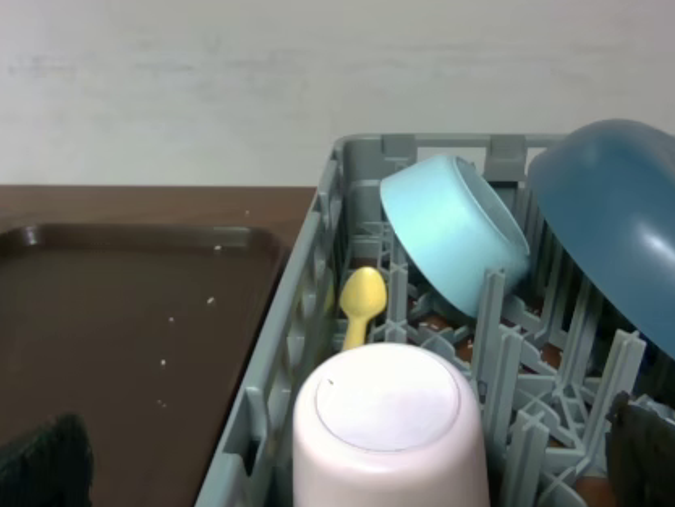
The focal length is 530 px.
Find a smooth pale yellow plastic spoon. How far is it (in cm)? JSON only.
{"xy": [363, 297], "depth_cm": 37.1}
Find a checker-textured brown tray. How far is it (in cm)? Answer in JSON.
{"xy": [89, 321], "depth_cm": 40.8}
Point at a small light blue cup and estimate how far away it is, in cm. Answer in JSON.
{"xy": [457, 227], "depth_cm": 31.3}
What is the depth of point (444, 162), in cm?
34.2
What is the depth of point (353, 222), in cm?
49.0
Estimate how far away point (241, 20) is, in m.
0.542
